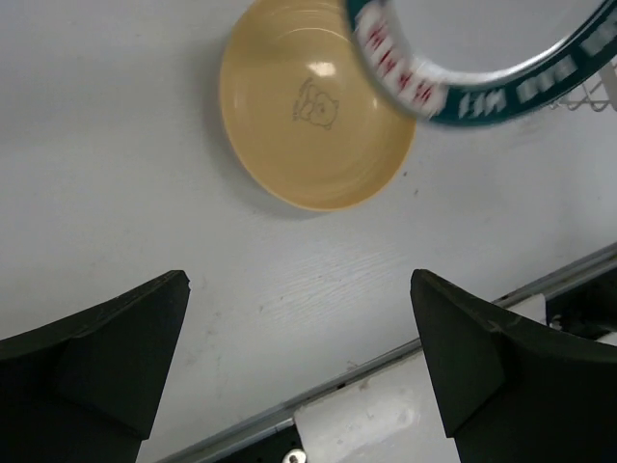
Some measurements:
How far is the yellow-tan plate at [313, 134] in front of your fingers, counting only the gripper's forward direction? Looking down the gripper's axis, the fingertips are behind the yellow-tan plate by 219 millimetres.
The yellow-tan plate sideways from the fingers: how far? To be in line with the yellow-tan plate, the fingertips should slide 9 millimetres right.
